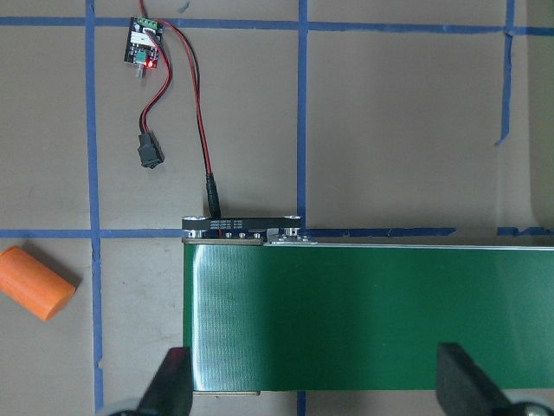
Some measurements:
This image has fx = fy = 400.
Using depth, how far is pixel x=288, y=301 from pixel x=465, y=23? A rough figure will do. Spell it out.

Thirty-eight centimetres.

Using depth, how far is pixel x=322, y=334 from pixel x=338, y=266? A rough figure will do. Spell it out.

Seven centimetres.

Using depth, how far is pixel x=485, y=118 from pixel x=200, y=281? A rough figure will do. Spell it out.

Thirty-eight centimetres.

